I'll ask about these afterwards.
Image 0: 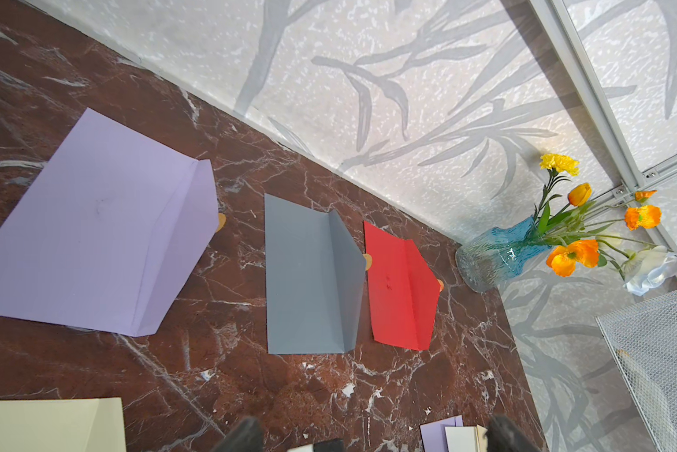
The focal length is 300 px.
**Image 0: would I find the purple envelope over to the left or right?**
left

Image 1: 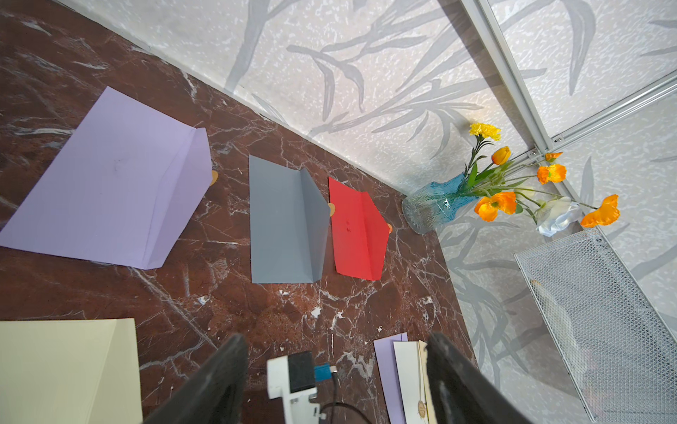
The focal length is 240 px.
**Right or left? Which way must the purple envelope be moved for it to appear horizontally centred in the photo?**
right

